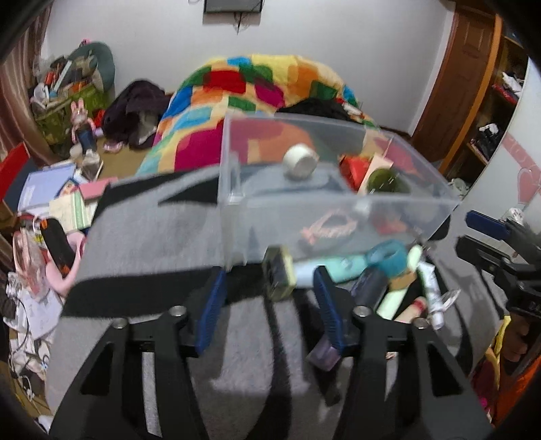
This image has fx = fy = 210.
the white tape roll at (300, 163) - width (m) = 0.044
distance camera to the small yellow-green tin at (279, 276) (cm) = 14.1
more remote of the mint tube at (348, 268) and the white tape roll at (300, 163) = white tape roll
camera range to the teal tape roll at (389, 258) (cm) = 14.9
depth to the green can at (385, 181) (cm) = 20.1
